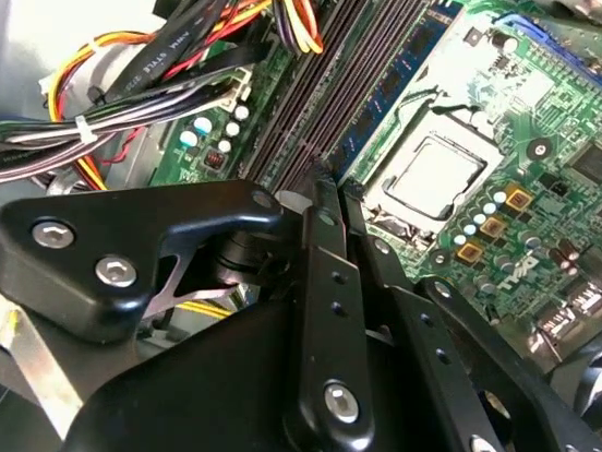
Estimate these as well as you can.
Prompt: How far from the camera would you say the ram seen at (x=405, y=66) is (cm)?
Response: 15.1

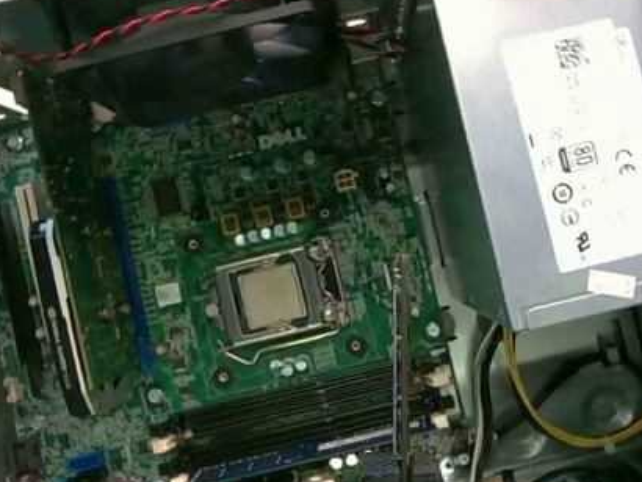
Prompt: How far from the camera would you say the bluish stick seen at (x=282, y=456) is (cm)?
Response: 32.5

